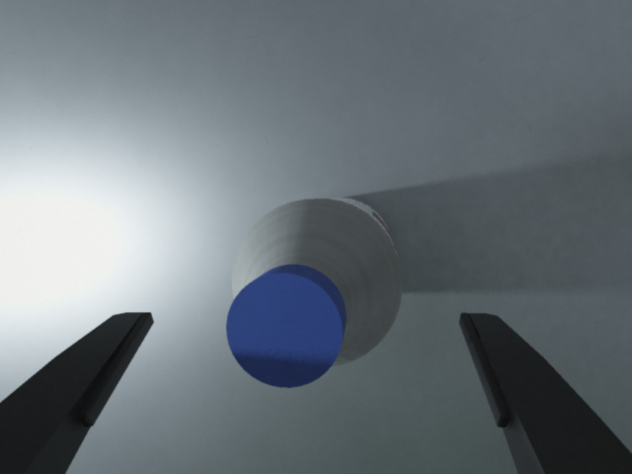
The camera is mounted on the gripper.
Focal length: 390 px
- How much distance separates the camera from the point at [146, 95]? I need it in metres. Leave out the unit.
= 0.281
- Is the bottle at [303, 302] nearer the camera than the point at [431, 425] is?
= Yes.
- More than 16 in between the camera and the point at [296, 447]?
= No.
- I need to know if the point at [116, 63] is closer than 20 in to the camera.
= Yes.
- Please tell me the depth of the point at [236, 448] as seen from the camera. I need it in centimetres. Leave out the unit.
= 29.8
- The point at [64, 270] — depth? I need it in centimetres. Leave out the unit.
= 30.4
